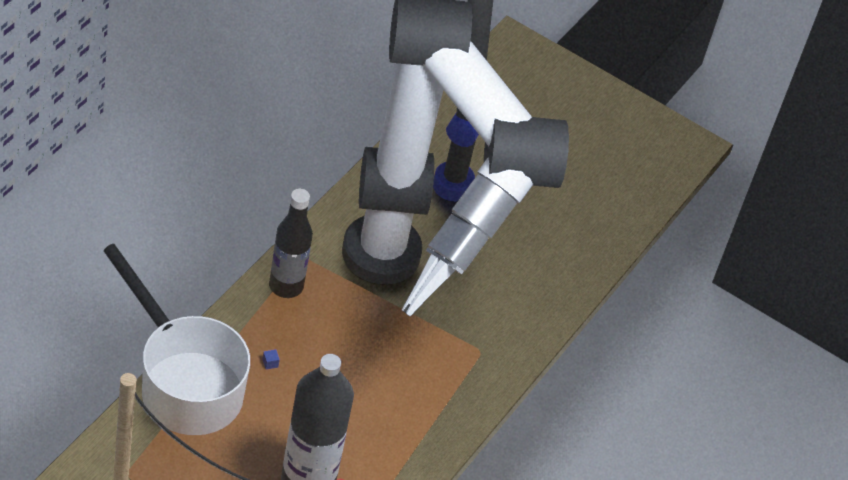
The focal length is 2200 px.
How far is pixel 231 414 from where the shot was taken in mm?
3526

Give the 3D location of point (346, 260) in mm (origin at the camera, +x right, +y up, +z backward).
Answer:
(-133, -35, -3785)

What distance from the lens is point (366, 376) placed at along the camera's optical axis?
11.963 ft

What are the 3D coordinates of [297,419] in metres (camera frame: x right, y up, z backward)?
(-0.192, -0.272, -3.334)

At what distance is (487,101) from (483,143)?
71.1cm

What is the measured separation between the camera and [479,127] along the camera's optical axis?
10.949 ft

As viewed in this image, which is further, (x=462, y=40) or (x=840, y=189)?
(x=840, y=189)

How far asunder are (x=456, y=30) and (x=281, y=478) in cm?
76.5

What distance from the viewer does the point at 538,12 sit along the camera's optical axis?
18.296 ft

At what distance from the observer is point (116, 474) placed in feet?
10.887

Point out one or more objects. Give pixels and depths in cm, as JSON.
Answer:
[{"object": "cube", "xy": [270, 359], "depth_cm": 361.3}, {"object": "pot", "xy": [188, 365], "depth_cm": 360.2}]

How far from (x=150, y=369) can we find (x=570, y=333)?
724 mm

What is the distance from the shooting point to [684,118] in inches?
163.34

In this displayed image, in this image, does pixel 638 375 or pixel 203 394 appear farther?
pixel 638 375

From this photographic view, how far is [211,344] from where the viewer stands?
3599mm

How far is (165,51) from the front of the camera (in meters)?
5.295

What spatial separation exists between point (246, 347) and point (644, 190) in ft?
2.890
